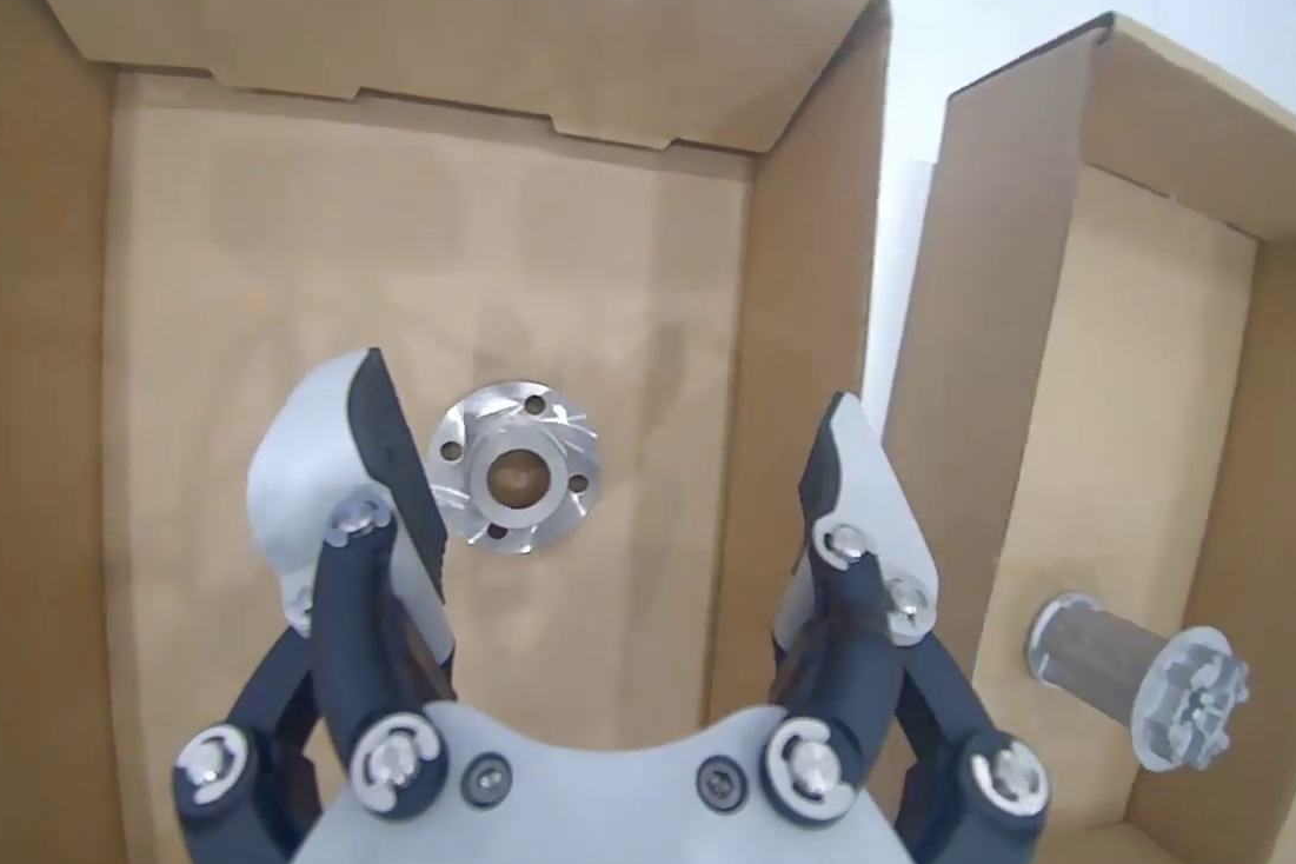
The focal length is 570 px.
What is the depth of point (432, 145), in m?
0.182
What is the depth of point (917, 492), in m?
0.205
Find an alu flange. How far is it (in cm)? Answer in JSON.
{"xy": [518, 478], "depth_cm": 18.9}
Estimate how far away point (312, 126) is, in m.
0.175
